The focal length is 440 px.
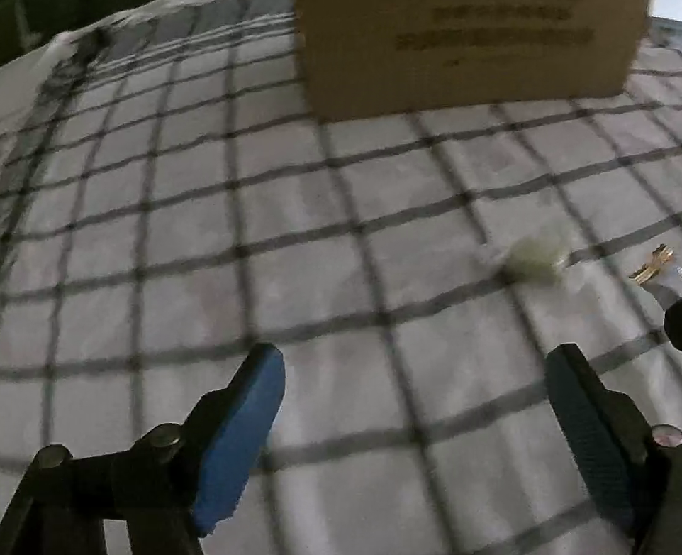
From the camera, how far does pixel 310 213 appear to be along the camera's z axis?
22.6 centimetres

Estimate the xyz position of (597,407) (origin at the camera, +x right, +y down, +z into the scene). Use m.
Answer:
(0.053, 0.029, 0.078)

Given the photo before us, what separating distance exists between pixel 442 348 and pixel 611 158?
0.544 ft

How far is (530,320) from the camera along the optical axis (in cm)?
17.4

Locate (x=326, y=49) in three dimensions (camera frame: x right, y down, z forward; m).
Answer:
(-0.012, -0.127, 0.222)

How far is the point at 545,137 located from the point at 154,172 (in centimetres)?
25.4

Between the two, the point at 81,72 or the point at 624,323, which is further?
the point at 81,72

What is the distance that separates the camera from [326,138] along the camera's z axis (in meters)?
0.261

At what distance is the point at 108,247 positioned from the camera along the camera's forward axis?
23.4 cm

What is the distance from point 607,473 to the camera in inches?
2.70

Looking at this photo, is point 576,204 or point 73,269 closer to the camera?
point 576,204

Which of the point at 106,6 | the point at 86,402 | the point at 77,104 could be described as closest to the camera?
the point at 86,402

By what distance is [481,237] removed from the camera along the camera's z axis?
0.203m

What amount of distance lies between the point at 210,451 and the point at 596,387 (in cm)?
8.3

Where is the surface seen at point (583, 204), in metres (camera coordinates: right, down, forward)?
(0.129, -0.038, 0.206)

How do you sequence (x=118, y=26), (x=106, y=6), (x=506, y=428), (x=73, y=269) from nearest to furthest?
1. (x=506, y=428)
2. (x=73, y=269)
3. (x=118, y=26)
4. (x=106, y=6)

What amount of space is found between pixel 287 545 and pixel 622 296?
0.179m

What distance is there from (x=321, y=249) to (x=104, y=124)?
0.251 meters

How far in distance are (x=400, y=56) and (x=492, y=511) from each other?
0.768ft

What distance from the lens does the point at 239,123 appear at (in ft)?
0.931

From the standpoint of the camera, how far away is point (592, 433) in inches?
3.06

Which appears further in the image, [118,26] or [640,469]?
[118,26]

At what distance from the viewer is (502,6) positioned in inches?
7.82
